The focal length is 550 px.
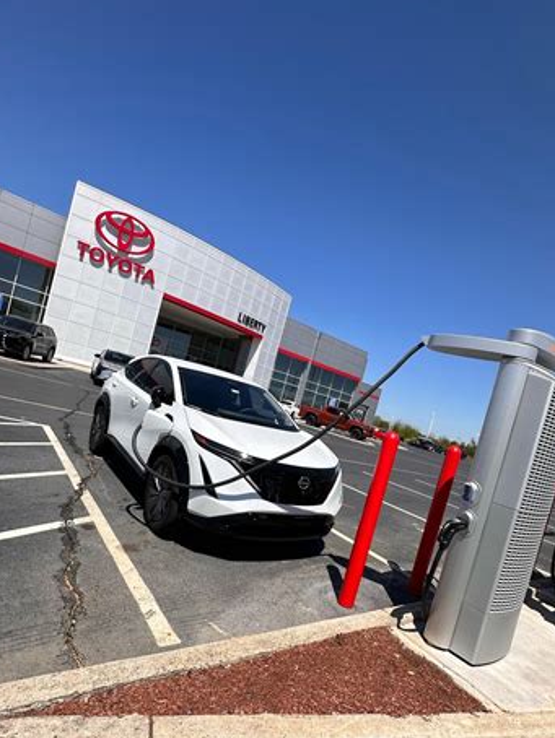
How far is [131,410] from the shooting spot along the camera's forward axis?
6.54 m

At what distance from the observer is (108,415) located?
745 centimetres

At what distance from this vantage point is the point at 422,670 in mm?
3533

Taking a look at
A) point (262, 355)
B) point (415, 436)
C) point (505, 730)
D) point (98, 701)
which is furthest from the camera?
point (415, 436)

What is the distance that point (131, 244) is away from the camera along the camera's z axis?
29.9 m

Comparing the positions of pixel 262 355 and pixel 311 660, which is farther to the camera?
pixel 262 355

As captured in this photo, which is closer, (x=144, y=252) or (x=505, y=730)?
(x=505, y=730)

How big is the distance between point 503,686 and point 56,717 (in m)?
2.96

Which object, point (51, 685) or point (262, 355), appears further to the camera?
point (262, 355)

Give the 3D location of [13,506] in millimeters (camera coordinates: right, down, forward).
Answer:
(-2498, 1315, 5180)

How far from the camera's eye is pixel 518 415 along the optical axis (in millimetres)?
3804

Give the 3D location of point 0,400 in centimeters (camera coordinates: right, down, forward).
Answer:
(-536, 65, 1081)

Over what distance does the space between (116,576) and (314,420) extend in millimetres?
30016

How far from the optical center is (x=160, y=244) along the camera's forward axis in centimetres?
3132

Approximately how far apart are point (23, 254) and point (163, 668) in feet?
96.2

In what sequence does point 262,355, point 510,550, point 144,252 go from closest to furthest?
point 510,550
point 144,252
point 262,355

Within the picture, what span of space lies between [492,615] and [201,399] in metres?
3.41

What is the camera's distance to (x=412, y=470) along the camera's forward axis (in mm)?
22270

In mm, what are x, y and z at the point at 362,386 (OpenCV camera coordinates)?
(7979, 1713, 51408)

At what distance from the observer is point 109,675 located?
8.90 feet

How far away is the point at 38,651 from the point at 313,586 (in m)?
2.52

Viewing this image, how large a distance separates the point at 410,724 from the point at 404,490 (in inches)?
462

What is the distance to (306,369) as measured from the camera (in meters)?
46.6
